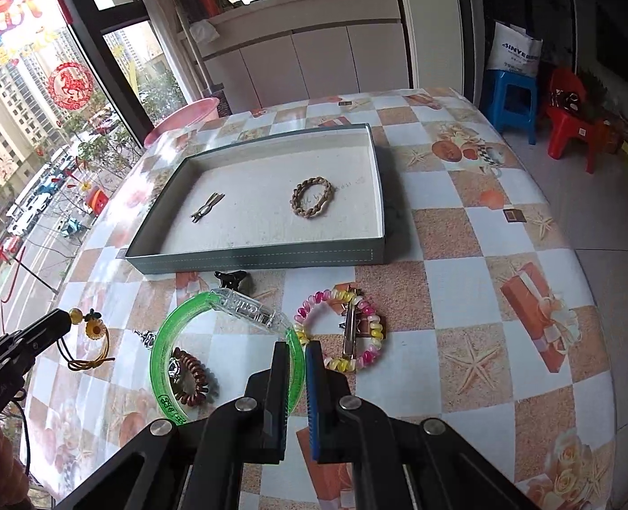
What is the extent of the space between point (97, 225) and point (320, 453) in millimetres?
537

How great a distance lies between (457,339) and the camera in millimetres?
187

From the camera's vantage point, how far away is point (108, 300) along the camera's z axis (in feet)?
0.937

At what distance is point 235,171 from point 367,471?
1.327 feet

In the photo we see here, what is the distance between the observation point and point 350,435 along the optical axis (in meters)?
0.065

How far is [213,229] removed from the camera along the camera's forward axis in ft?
1.036

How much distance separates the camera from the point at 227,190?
35.9cm

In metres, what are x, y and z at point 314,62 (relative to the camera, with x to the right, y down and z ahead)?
(0.024, -1.049, 1.229)

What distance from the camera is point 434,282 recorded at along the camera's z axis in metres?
0.222

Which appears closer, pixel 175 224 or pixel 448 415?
pixel 448 415

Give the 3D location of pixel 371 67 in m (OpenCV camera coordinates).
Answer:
(0.325, -1.026, 1.224)

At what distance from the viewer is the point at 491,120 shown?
123.0 centimetres

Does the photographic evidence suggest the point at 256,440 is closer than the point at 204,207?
Yes

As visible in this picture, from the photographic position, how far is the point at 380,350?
0.197m

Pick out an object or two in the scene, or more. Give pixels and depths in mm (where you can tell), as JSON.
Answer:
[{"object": "brown coil hair tie", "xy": [195, 378]}, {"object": "silver heart charm", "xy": [148, 337]}, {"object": "pink-yellow bead bracelet", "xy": [337, 330]}, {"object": "sunflower charm", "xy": [94, 332], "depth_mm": 161}, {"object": "green bangle", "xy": [176, 334]}]

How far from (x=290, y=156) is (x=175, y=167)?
9.42 inches

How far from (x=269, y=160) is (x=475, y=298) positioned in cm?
32.2

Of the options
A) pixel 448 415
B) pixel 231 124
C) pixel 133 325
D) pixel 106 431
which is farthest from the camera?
pixel 231 124
